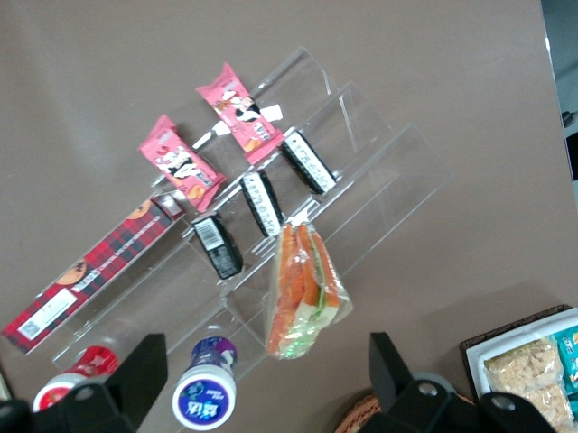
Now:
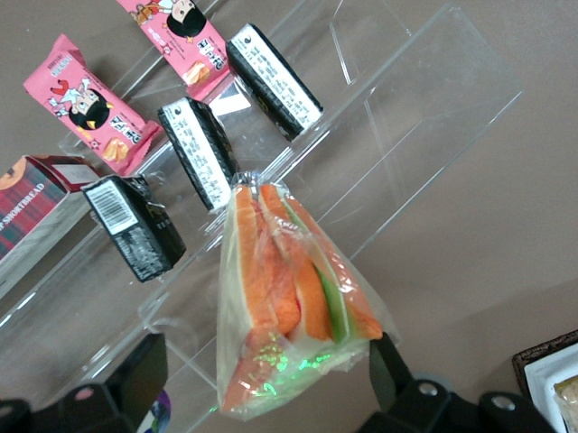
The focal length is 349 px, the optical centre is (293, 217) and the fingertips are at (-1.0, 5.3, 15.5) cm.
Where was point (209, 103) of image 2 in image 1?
[262, 166]
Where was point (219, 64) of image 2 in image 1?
[266, 139]
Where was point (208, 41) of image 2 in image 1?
[260, 124]
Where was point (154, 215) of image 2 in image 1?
[231, 238]
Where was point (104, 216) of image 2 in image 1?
[203, 239]
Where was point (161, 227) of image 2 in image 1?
[233, 246]
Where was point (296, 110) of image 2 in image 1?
[320, 181]
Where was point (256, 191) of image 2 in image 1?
[295, 228]
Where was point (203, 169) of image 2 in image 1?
[264, 213]
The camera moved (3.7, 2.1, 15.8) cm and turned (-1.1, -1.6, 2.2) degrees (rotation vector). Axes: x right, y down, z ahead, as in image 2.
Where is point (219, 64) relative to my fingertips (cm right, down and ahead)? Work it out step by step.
Same point in image 1: (266, 139)
Lens distortion: small
Corrected for the turn = (266, 139) rotated by (1.1, 1.6, -2.2) degrees = (273, 133)
Shift in y = 133 - 64 = 69 px
Pixels from centre = 133 - 217 = -84 px
Depth = (focal length * move down - pixels from centre * move ahead) / shift = (349 * 2.1 - (-84) * 15.8) / 69 = (732.9 - (-1327.2)) / 69 = 2060.1 / 69 = 29.9 cm
Right of the camera = (x - centre x) * depth / focal length = (219 - 293) * 29.9 / 349 = -6.3 cm
Down from the camera = (y - centre y) * depth / focal length = (64 - 217) * 29.9 / 349 = -13.1 cm
From the fingertips = (right, down, depth) - fingertips = (-6.3, -13.1, 29.9) - (-1.0, 5.3, 15.5) = (-5.3, -18.4, 14.4) cm
Between the fingers? no
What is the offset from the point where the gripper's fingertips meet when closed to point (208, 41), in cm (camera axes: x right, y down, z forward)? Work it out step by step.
Same point in image 1: (260, 124)
Lens distortion: small
Corrected for the turn = (260, 124) rotated by (1.1, 1.6, -2.2) degrees = (266, 118)
Shift in y = 118 - 41 = 77 px
Pixels from centre = 118 - 217 = -99 px
Depth = (focal length * move down - pixels from centre * move ahead) / shift = (349 * 2.1 - (-99) * 15.8) / 77 = (732.9 - (-1564.2)) / 77 = 2297.1 / 77 = 29.8 cm
Right of the camera: about -7.3 cm
Down from the camera: about -15.3 cm
From the fingertips = (right, down, depth) - fingertips = (-7.3, -15.3, 29.8) - (-1.0, 5.3, 15.5) = (-6.3, -20.6, 14.3) cm
Between the fingers? no
